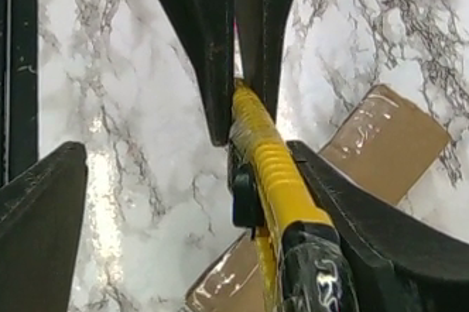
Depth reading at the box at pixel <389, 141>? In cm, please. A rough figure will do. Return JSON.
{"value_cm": 43}
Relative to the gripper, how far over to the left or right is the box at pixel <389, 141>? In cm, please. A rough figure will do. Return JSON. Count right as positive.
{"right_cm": 15}
